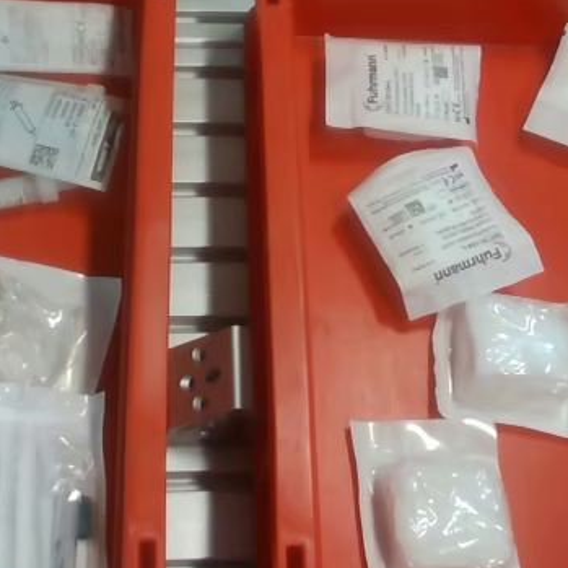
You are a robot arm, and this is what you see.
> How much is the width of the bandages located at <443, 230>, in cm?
6.9
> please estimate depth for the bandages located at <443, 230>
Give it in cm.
49.6
